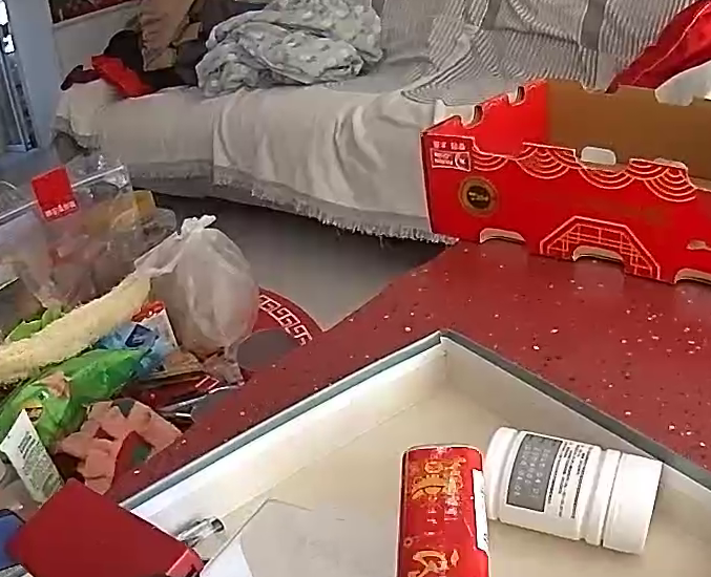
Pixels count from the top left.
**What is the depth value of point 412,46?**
1.89 metres

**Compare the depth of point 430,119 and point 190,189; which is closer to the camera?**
point 430,119

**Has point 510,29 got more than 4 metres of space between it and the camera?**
no

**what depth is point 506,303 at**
0.43 metres

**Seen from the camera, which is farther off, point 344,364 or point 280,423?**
point 344,364

